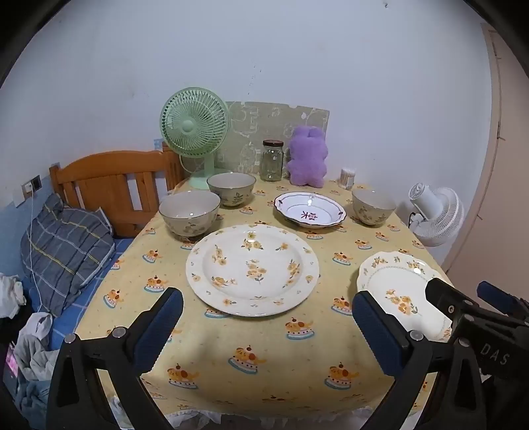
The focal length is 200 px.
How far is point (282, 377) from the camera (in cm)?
18.6
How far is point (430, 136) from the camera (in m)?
0.634
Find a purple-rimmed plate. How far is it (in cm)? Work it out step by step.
Location: (310, 210)
Endpoints: (273, 205), (346, 215)
Span in the image = √((346 − 273)² + (215 − 205)²) = 74 px
Actual span ≈ 17.6 cm
Depth = focal length × actual span / span in the image = 200 × 17.6 / 74 = 47.6 cm
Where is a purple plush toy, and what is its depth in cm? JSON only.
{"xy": [307, 157], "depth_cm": 64.0}
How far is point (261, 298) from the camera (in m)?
0.265
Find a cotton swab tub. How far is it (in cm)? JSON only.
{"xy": [347, 178], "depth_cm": 67.8}
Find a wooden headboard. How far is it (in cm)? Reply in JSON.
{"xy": [112, 185], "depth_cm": 74.4}
